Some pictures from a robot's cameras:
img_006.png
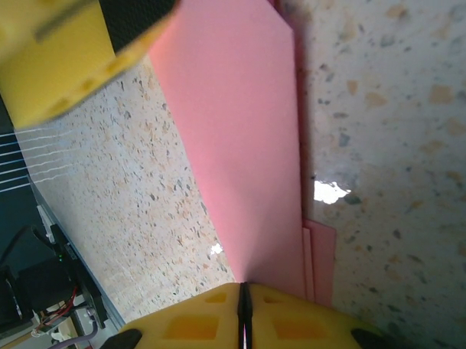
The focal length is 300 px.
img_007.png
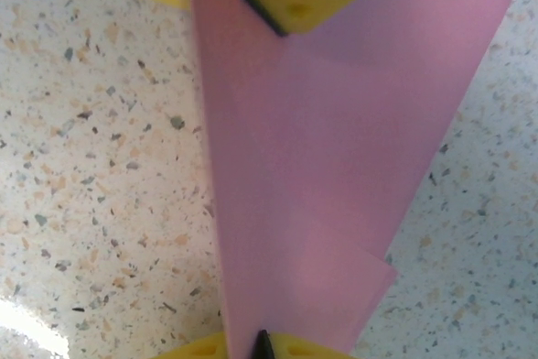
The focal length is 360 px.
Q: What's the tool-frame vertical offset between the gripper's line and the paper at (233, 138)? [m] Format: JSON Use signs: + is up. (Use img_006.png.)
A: {"up_m": 0.049}
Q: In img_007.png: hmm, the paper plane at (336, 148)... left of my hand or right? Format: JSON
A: {"value": "right"}
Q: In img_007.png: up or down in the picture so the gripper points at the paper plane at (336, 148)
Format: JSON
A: {"value": "up"}
